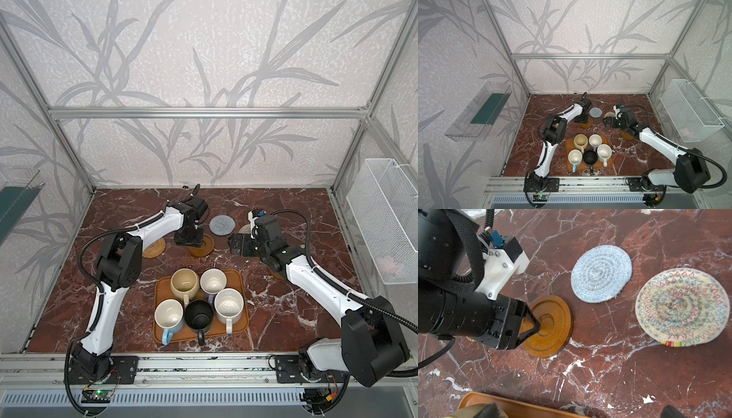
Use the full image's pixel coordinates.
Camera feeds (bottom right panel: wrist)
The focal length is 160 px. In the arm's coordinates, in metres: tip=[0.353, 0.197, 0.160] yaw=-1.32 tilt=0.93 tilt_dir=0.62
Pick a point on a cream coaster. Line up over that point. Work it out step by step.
Cream coaster: pixel (682, 306)
Where the gripper would land: (623, 397)
Offset right in the image ≈ 0.088 m
Offset up in the image ≈ 0.105 m
Image right, in the arm's axes = (cos(yaw), sin(yaw)) = (cos(-1.32), sin(-1.32)) = (0.248, -0.969)
Image up, in the arm's axes = (-sin(yaw), cos(yaw)) = (0.969, 0.248)
Move = offset right × image right + offset up × image up = 0.088 × (0.248, -0.969) + 0.105 × (0.969, 0.248) = (0.124, -0.059) m
Goal = tip + move = (0.353, 0.197) + (0.124, -0.059) = (0.477, 0.138) m
Distance to move = √(0.124² + (-0.059)²) = 0.137 m
Lined up to begin with (within 0.02 m)? 0.137 ≥ 0.02, so no
